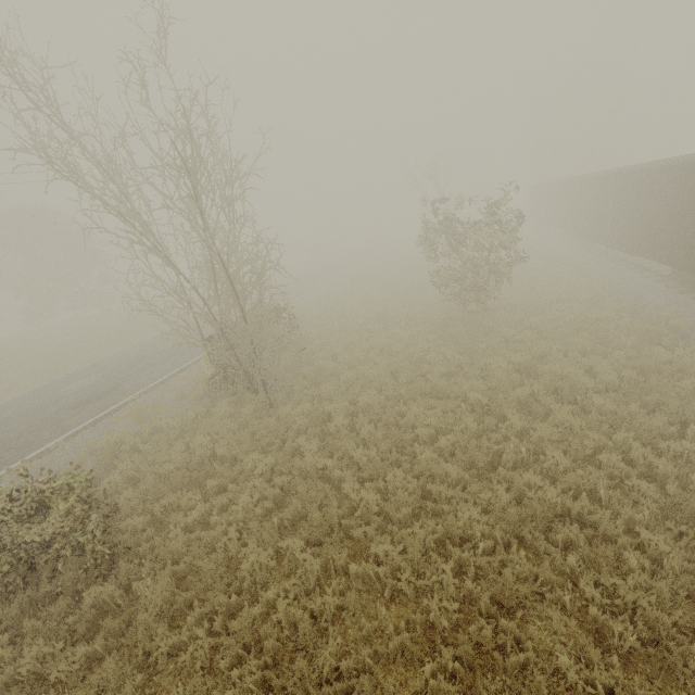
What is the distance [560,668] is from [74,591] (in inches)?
307

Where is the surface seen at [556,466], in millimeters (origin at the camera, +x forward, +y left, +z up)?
(7066, -4251, -2418)

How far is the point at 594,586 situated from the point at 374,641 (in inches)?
130

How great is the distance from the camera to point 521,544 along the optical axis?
233 inches

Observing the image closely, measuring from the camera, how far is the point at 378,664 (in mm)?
4684

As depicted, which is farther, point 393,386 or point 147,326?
point 147,326

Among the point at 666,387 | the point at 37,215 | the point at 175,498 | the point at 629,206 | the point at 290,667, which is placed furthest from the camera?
the point at 37,215

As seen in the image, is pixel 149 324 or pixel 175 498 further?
pixel 149 324

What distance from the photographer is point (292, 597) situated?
5355 mm

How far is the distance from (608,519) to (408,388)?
242 inches

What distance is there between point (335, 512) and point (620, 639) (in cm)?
447

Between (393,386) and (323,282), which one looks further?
(323,282)

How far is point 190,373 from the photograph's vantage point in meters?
15.9

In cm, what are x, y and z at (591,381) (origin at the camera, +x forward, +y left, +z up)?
(933, -654, -92)

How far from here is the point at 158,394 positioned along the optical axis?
555 inches

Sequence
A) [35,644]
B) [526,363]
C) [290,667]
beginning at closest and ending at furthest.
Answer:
[290,667] < [35,644] < [526,363]

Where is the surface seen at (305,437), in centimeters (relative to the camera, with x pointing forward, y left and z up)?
(934, 112, -241)

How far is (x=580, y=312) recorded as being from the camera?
581 inches

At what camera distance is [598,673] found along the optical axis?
3.96 meters

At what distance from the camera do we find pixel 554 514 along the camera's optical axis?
5.76 metres

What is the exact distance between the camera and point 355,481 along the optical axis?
7.66 meters
